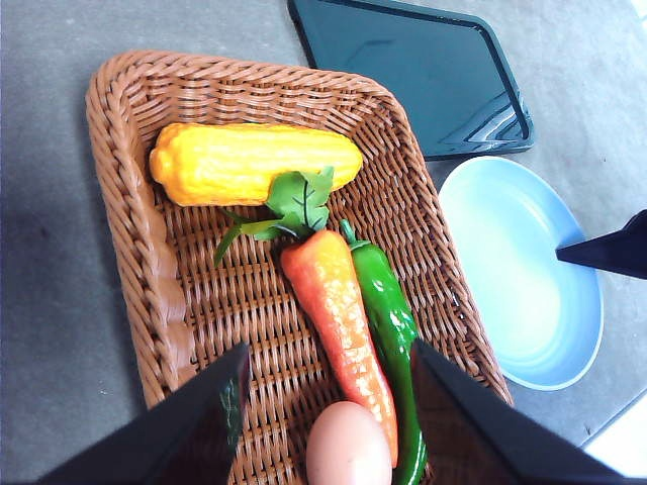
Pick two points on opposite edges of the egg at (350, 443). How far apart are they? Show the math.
Actual size ~ 4.3 cm
Edge pixels: (307, 443), (386, 443)
Size in the image = 386 - 307 = 79 px
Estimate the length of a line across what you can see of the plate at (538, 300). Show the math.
Actual size ~ 20.7 cm
Edge pixels: (488, 157), (571, 383)
Size in the image = sqrt((571 - 488)**2 + (383 - 157)**2) = 241 px
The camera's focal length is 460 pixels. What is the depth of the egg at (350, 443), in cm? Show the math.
Distance from the camera = focal length * actual size / size in the image = 460 * 4.3 / 79 = 25.0 cm
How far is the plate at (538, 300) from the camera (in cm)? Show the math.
Distance from the camera = focal length * actual size / size in the image = 460 * 20.7 / 241 = 39.5 cm
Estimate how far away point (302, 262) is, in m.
0.260
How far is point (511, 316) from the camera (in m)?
0.402
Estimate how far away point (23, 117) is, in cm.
24.7
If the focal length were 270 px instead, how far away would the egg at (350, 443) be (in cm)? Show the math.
Distance from the camera = focal length * actual size / size in the image = 270 * 4.3 / 79 = 14.7 cm
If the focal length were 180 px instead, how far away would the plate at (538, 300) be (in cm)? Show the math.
Distance from the camera = focal length * actual size / size in the image = 180 * 20.7 / 241 = 15.5 cm
